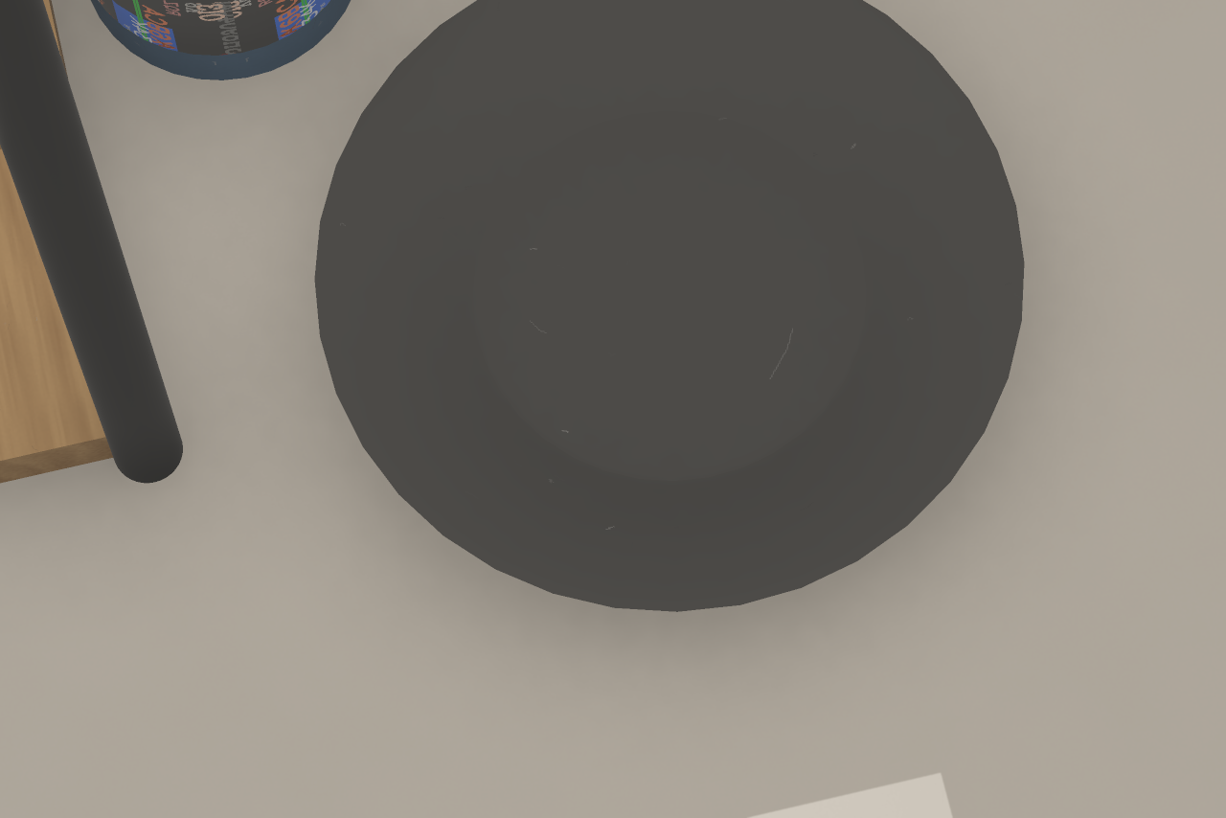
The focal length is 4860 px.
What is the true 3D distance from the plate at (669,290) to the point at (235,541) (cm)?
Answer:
About 11 cm
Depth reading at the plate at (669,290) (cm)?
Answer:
About 110 cm
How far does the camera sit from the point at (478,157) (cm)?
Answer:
About 111 cm
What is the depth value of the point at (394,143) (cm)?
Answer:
About 110 cm
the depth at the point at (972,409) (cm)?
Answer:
About 108 cm
